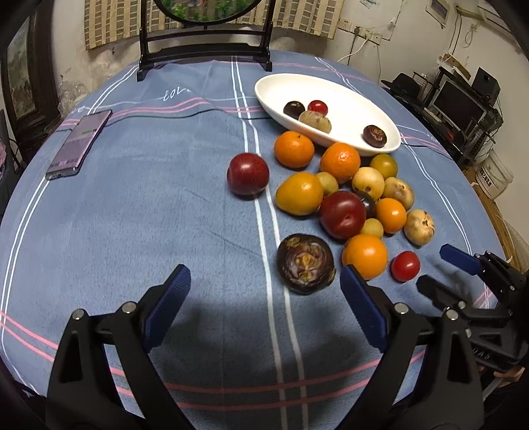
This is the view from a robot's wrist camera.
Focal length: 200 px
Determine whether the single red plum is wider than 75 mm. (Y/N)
N
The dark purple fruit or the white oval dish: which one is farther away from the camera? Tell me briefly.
The white oval dish, by depth.
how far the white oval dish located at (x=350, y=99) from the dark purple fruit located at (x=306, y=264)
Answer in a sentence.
My estimate is 375 mm.
